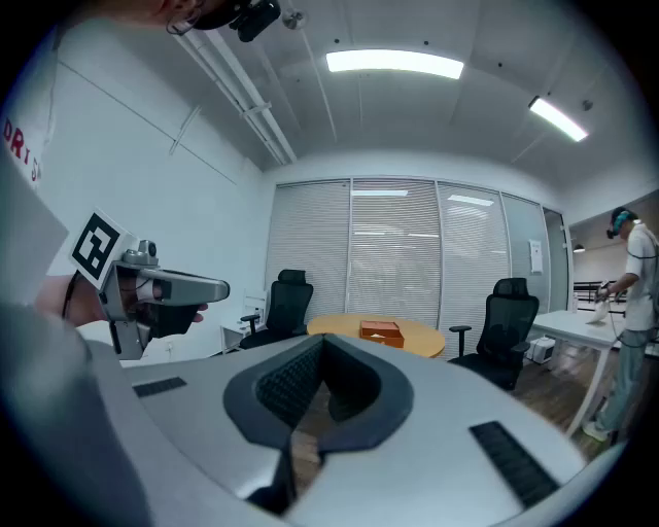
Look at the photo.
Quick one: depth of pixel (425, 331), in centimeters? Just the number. 100.5
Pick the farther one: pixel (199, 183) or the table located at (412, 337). pixel (199, 183)
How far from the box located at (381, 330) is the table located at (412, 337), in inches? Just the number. 9.6
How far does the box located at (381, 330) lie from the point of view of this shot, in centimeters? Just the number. 89.8
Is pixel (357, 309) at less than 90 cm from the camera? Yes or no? no
